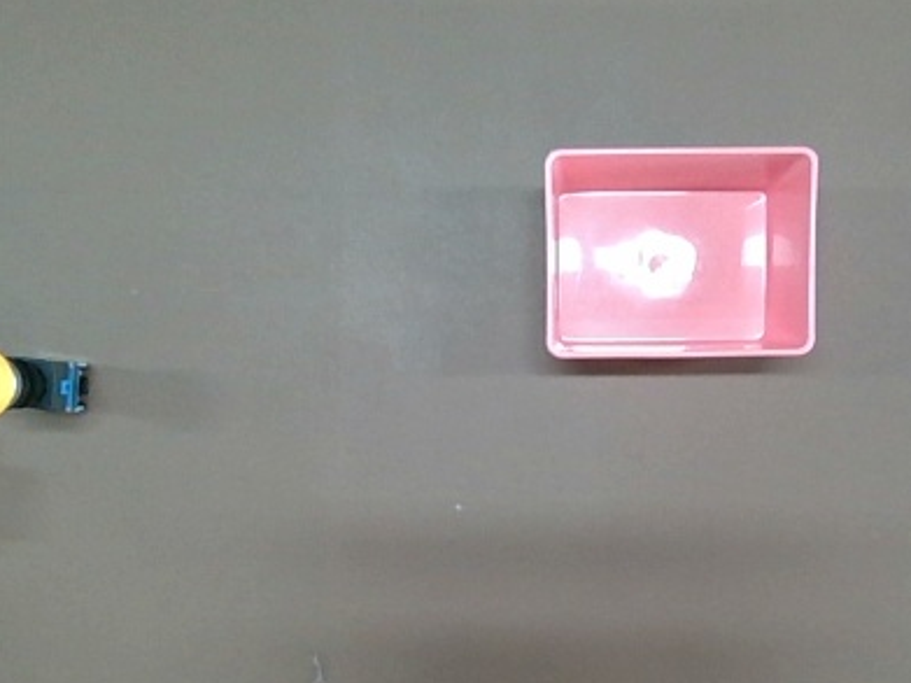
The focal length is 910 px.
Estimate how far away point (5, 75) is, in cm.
53.5
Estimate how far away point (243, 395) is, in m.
0.556
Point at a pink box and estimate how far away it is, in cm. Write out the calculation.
Position in the image: (681, 248)
Edges: (549, 254), (815, 251)
Apparent span = sqrt((815 - 549)^2 + (254 - 251)^2) = 266 px
Physical span: about 15.2 cm
Depth = focal length * physical span / apparent span = 910 * 15.2 / 266 = 52.0 cm
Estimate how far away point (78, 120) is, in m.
0.538
